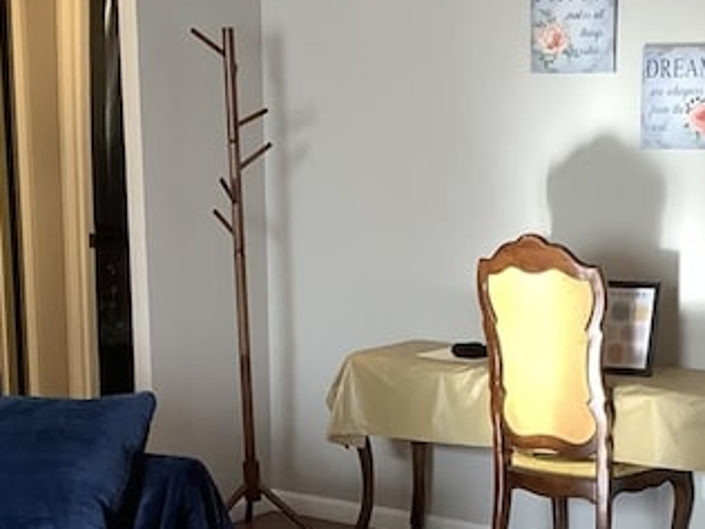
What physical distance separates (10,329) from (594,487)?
2.41 meters

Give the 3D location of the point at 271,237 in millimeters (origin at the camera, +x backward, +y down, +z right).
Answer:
(-4702, -99, -297)

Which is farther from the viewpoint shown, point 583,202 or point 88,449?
point 583,202

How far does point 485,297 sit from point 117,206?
1.67 meters

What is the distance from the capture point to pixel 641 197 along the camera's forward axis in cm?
396

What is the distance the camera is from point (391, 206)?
4.46m

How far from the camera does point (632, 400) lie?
3601 millimetres

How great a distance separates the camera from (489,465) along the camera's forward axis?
4.35 meters

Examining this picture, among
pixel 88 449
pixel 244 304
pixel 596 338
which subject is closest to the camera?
pixel 88 449

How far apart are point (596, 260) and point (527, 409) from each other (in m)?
0.64

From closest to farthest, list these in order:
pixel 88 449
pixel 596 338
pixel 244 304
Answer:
1. pixel 88 449
2. pixel 596 338
3. pixel 244 304

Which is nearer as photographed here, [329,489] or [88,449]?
[88,449]

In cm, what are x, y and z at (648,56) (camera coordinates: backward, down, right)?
(-389, -65, 92)

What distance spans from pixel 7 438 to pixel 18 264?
6.53ft

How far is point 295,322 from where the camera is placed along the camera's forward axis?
474 cm

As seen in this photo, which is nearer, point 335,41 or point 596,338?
point 596,338

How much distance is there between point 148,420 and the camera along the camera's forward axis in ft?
9.98

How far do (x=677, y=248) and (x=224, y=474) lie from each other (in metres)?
1.82

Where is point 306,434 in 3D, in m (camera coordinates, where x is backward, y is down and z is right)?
(-4.78, 0.63, -0.17)

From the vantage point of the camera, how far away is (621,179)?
13.1ft

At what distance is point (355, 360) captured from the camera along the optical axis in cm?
415

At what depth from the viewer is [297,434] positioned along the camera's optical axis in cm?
480

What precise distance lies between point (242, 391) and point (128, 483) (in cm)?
157
